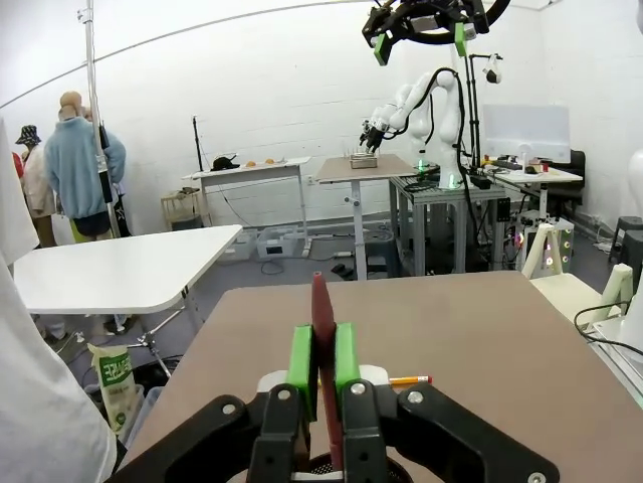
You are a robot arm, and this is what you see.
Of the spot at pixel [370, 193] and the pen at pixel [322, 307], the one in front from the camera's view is the pen at pixel [322, 307].
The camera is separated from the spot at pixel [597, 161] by 288 cm.
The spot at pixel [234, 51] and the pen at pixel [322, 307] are 413 cm apart.
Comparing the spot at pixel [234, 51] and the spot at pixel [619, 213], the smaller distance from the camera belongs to the spot at pixel [619, 213].
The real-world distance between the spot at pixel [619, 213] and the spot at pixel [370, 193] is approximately 270 cm.
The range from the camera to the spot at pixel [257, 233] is 380 cm.
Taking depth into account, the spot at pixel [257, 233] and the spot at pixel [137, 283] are 303 cm apart.
